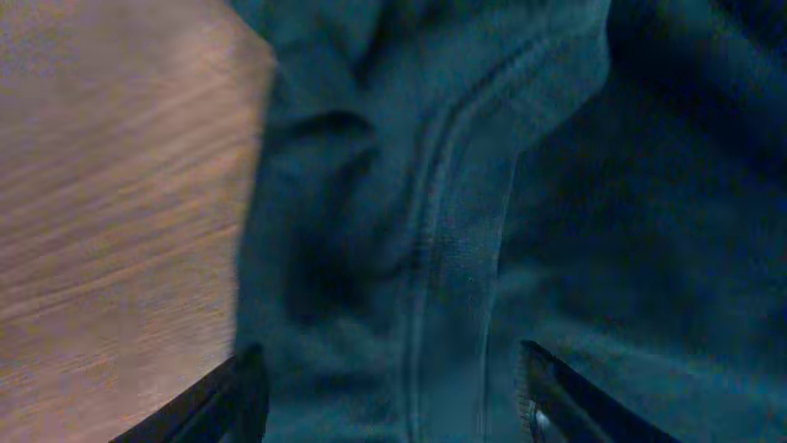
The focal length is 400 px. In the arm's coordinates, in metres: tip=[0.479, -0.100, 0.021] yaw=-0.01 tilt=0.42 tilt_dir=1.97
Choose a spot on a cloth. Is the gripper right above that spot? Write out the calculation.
Cloth: pixel (520, 186)
Going straight down, the gripper lands at: (407, 325)
Offset right in the picture ≈ 0.032 m
Offset up in the picture ≈ 0.042 m
Picture right, in the arm's axes = (cos(yaw), sin(yaw)) = (cos(-0.01), sin(-0.01)) = (1.000, -0.010)
Picture up, in the arm's axes = (-sin(yaw), cos(yaw)) = (0.010, 1.000)
Move = offset right · picture right + offset up · picture up = 0.032 · (1.000, -0.010) + 0.042 · (0.010, 1.000) = (0.032, 0.042) m
Target = tip + move = (0.479, -0.100) + (0.032, 0.042) = (0.511, -0.058) m
Length of the move = √(0.032² + 0.042²) = 0.053 m
Lined up (within 0.02 m)? 0.053 ≥ 0.02, so no
